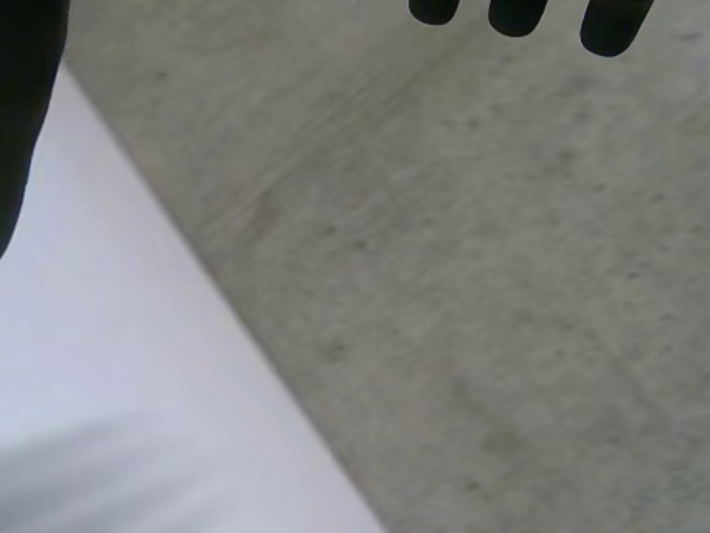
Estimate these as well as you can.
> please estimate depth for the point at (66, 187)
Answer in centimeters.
~56.2 cm.
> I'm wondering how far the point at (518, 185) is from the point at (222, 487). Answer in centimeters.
~42.8 cm.
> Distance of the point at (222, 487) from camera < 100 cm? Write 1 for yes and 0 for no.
1
